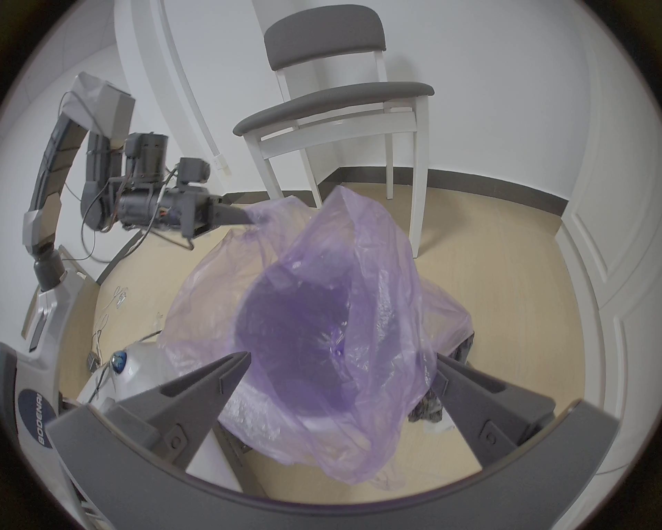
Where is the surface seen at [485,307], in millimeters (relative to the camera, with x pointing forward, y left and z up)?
(353, -386, -105)

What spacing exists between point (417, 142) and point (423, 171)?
6.2cm

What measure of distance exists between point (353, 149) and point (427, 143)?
0.635 m

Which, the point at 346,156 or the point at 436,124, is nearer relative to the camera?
the point at 436,124

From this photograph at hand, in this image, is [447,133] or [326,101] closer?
[326,101]

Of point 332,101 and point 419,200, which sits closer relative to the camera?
point 332,101

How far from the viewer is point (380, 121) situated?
0.265 meters

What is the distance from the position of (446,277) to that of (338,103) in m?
0.474

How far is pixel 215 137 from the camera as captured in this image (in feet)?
2.586

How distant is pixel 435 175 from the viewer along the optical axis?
2.310ft

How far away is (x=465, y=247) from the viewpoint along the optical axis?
0.485 metres

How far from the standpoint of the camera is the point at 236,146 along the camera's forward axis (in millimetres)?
788

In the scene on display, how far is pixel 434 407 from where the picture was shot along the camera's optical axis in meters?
0.192

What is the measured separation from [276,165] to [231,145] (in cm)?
34.5

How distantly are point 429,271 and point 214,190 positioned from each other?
4.435 feet

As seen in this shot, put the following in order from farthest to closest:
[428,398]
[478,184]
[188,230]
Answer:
[478,184]
[428,398]
[188,230]

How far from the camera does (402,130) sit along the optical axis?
27.1 cm

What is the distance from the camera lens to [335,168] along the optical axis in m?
0.888

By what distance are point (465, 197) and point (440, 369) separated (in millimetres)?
874

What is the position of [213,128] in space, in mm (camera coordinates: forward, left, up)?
(746, 671, 783)

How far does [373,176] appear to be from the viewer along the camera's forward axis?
0.861 meters

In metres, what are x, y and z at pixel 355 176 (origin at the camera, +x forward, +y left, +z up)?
(0.909, -0.134, 0.485)

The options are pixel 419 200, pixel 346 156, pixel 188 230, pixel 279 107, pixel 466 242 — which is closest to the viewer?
pixel 188 230
